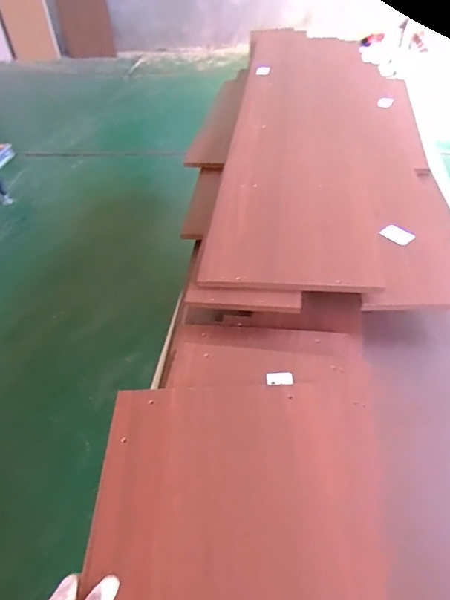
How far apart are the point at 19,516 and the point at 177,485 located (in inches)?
47.02

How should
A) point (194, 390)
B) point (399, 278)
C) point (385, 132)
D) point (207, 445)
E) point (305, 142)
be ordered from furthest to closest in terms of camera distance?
point (385, 132), point (305, 142), point (399, 278), point (194, 390), point (207, 445)

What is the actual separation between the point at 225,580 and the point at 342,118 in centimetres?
130.6

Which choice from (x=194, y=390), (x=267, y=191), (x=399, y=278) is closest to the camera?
(x=194, y=390)

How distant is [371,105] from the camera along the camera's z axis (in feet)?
4.81

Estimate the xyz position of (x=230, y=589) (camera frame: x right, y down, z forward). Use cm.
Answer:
(0.7, 35.5, 51.1)

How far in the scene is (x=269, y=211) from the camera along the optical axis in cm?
95.9

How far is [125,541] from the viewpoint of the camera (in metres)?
0.54

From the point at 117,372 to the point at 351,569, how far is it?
1556mm

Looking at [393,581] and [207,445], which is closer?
[393,581]

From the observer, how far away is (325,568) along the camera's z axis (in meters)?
0.52

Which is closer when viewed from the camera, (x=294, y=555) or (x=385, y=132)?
(x=294, y=555)

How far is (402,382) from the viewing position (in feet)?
2.44

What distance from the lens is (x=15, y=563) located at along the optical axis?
1.39 m

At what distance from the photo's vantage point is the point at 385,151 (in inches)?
47.55

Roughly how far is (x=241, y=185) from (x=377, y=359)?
54.3cm

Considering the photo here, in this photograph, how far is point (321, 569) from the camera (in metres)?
0.52

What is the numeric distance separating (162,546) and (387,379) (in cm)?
45.5

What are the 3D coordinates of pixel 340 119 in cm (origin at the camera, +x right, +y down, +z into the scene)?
(37.0, -57.7, 133.3)

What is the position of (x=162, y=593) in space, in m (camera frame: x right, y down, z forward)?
(-0.077, 0.358, 0.507)

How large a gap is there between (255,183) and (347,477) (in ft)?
2.38

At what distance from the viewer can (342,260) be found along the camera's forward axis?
2.808 ft

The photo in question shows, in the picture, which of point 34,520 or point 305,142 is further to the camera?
point 34,520
